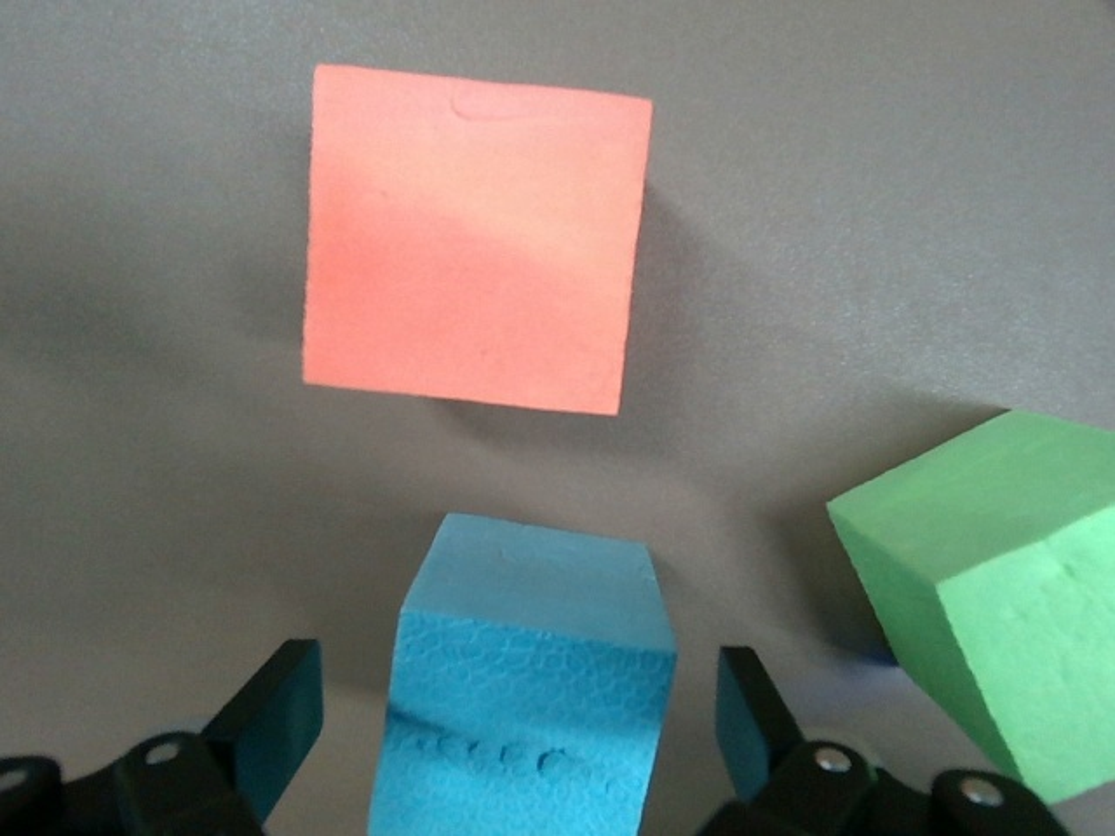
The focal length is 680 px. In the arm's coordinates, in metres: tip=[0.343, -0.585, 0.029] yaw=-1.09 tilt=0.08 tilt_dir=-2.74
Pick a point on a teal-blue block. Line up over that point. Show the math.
Teal-blue block: at (523, 680)
Going straight down, the gripper lands at: (520, 680)
Error right in the image: about 0.003 m
Error up in the image: about 0.016 m
Image right, in the arm's axes = (cos(yaw), sin(yaw)) = (cos(-1.09), sin(-1.09)) = (0.462, -0.887)
Image up, in the arm's axes = (-sin(yaw), cos(yaw)) = (0.887, 0.462)
Move = error right * image right + error up * image up = 0.003 * (0.462, -0.887) + 0.016 * (0.887, 0.462) = (0.016, 0.005) m
Goal = tip + move = (0.343, -0.585) + (0.016, 0.005) = (0.359, -0.580) m
Length of the move = sqrt(0.016^2 + 0.005^2) = 0.017 m
Already lined up (within 0.02 m)? 0.017 < 0.02, so yes
